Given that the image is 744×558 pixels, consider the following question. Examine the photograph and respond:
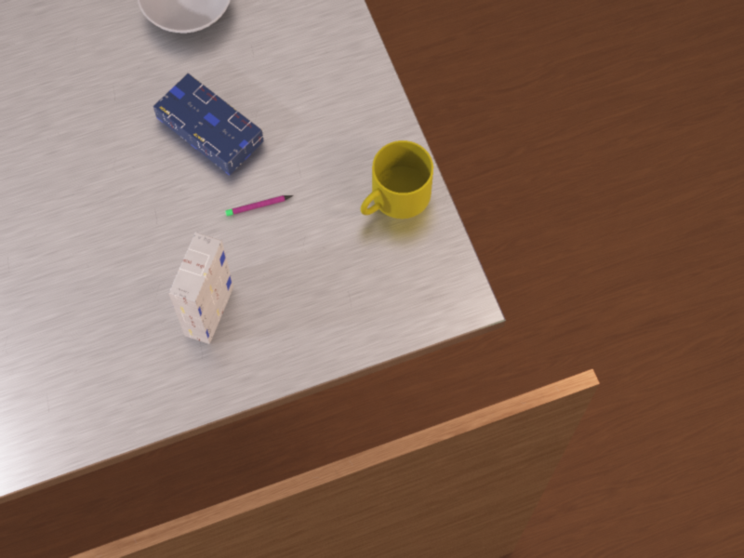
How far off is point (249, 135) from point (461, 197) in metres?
0.95

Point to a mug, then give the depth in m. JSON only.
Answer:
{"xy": [400, 180], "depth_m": 1.990}

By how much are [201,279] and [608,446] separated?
3.885 feet

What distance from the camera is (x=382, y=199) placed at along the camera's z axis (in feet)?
6.34

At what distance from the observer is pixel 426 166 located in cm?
195.5

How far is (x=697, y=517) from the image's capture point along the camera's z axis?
258.1 cm

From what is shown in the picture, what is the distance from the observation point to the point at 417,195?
1909mm

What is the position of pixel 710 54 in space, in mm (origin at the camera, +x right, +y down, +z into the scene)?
(778, -517, 2997)

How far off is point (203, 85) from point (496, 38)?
1166 mm

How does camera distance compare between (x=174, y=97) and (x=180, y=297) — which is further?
(x=174, y=97)

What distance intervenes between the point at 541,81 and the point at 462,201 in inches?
14.09

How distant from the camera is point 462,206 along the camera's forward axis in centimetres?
284.6

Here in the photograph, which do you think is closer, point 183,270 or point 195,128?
point 183,270

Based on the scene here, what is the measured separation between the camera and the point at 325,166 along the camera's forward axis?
2.00 meters

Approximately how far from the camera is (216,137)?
1982mm

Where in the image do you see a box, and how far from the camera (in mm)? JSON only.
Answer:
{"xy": [202, 287], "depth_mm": 1750}

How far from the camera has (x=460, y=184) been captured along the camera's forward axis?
2.87 meters

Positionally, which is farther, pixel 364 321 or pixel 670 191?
pixel 670 191

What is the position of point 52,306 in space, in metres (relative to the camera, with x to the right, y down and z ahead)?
(-0.470, 0.040, 1.915)
